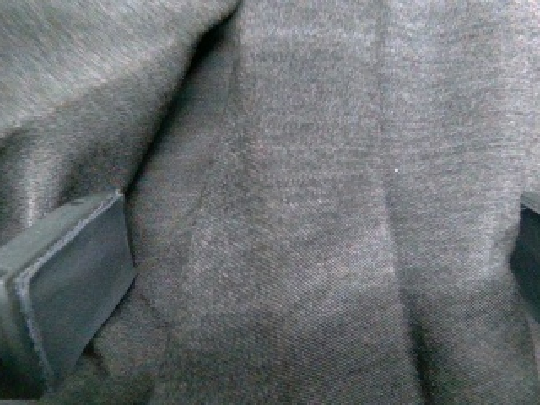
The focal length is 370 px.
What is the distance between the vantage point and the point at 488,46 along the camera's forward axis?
0.348 ft

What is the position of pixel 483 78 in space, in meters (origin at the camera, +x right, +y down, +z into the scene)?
(0.064, -0.037, 0.105)

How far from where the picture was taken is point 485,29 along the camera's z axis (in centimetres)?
10.7

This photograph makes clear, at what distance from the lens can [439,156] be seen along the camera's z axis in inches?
3.45

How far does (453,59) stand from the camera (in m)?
0.10

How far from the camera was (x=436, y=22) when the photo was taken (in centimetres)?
10.9

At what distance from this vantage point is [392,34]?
0.294 feet

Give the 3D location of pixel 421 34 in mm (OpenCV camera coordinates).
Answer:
(42, -47, 99)

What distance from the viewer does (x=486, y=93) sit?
0.343ft

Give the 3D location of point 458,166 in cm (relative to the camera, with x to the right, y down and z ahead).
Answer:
(4.5, -0.9, 8.6)

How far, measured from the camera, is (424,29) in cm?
10.4

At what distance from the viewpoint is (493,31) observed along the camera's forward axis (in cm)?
10.6
